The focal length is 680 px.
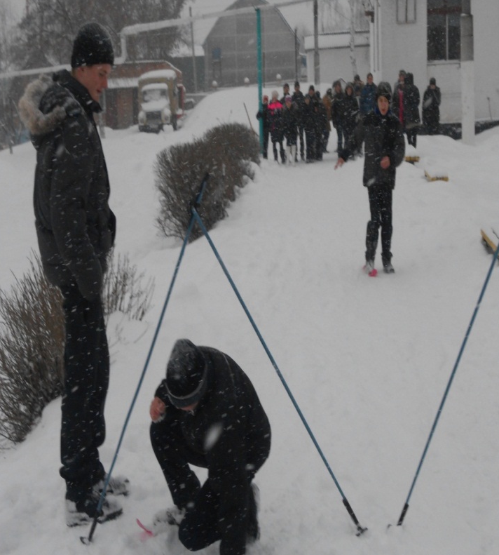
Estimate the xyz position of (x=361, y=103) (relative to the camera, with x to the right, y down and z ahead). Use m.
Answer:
(2.75, -4.26, 16.63)

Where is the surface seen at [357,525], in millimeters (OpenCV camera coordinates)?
(502, 1148, 3150)

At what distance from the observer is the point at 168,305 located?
19.8ft

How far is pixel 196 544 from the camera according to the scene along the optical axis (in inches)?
113

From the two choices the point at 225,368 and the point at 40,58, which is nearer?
the point at 225,368

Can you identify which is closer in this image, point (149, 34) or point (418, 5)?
point (418, 5)

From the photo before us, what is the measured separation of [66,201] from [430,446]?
2529mm

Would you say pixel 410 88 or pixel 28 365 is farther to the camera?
pixel 410 88

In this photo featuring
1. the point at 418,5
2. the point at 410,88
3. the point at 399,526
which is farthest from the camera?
the point at 418,5

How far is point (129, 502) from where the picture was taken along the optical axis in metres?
3.27

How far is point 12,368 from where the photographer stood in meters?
4.35

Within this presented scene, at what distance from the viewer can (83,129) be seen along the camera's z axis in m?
2.82

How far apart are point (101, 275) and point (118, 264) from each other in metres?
2.88

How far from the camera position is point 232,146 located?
43.1 ft

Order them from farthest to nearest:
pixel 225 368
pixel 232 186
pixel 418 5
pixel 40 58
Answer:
1. pixel 40 58
2. pixel 418 5
3. pixel 232 186
4. pixel 225 368

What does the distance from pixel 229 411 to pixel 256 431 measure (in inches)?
12.6

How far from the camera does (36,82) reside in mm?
2875

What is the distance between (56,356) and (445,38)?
20.8 m

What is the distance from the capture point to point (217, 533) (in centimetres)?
291

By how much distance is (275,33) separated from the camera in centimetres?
5742

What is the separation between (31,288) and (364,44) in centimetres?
3420

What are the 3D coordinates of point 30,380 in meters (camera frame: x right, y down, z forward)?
(-1.40, 0.66, 4.34)

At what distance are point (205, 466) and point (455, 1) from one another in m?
22.0
